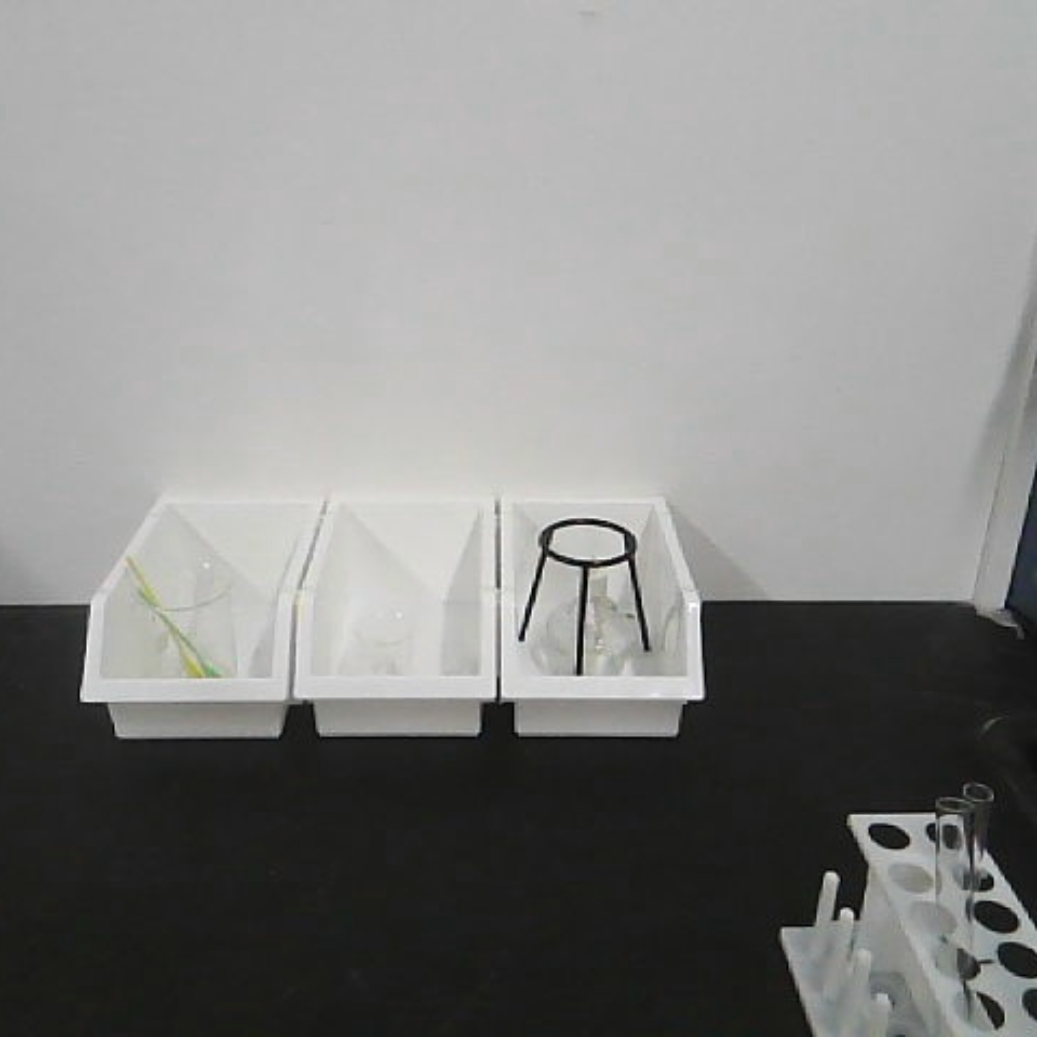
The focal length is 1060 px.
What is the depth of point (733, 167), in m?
0.872
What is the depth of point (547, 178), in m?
0.874
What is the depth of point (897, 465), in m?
0.987
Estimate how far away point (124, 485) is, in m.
0.985
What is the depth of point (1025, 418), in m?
0.949
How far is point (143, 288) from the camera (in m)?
0.913
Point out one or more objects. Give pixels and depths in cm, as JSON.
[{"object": "black wire tripod stand", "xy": [627, 551], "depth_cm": 98.7}, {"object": "small clear glass beaker", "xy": [387, 625], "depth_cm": 98.2}, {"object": "clear glass flask", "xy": [612, 647], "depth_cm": 92.0}, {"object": "clear beaker with yellow stick", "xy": [189, 584], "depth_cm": 99.3}]
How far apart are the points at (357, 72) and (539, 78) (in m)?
0.144
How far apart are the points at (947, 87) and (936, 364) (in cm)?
23.1
